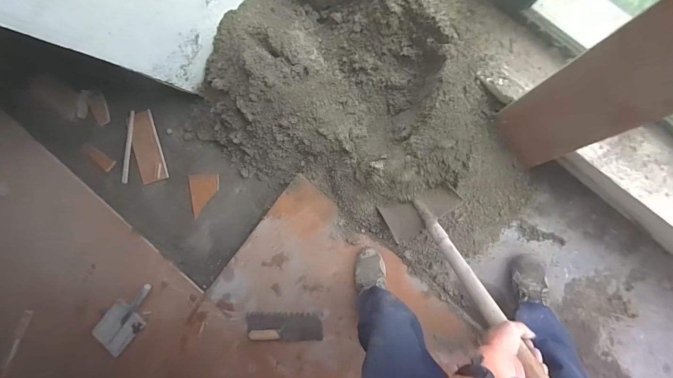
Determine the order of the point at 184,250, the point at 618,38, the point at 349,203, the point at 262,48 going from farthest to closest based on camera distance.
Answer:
the point at 184,250, the point at 349,203, the point at 262,48, the point at 618,38

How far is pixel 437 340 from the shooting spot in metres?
1.03

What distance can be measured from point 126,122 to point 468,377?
1.30 m

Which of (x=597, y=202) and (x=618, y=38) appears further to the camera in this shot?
(x=597, y=202)

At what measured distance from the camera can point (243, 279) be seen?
1114 mm

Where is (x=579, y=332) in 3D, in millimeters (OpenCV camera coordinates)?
(781, 462, 1004)

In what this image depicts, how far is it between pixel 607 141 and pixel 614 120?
0.14 m

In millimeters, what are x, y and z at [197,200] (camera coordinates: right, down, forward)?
(-516, 43, 1161)

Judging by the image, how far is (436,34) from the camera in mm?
813

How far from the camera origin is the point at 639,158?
0.78m

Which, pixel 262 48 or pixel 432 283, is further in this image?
pixel 432 283

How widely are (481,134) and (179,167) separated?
1030 mm

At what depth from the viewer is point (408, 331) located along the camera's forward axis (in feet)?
1.98

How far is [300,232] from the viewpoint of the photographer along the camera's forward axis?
1069 millimetres

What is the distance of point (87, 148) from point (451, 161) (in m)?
1.25

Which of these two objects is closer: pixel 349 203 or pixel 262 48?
pixel 262 48

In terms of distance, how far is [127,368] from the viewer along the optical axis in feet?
3.83

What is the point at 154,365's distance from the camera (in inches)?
46.79

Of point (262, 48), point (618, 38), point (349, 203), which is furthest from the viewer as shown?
point (349, 203)

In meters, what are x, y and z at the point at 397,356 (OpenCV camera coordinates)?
(0.110, 0.305, 0.568)

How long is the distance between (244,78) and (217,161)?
373 mm

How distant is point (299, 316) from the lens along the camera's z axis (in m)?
1.09

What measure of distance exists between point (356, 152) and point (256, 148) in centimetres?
35.8
